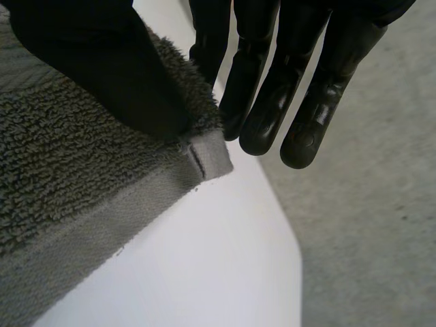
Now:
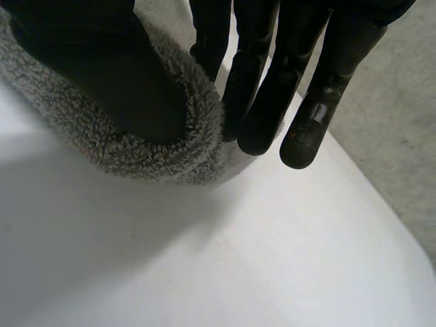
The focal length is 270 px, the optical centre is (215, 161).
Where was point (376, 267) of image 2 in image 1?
[215, 285]
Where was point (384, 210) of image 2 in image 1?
[267, 202]
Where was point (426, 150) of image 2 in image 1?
[321, 144]
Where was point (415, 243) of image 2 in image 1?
[292, 238]
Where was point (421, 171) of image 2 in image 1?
[312, 165]
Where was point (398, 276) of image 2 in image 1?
[249, 288]
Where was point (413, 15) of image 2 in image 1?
out of view
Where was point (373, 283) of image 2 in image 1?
[197, 313]
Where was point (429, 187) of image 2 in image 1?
[316, 184]
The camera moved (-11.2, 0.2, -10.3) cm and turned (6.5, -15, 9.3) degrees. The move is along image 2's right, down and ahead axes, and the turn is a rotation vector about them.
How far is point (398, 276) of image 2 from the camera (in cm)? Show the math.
Same point in image 1: (249, 288)
Lens distortion: small
With the camera's turn undone = (249, 288) rotated by (-6.5, 15, -9.3) degrees = (357, 326)
Shift in y = 326 - 276 = 50 px
Pixels from centre = 326 - 161 = 165 px
Depth = (focal length * move down - pixels from centre * move ahead) / shift = (270 * 0.2 - 165 * (-10.3)) / 50 = (54 - (-1699.5)) / 50 = 1753.5 / 50 = 35.1 cm
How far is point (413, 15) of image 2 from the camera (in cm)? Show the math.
Same point in image 1: out of view, so can't triangulate
Depth by eye ≈ 51.6 cm
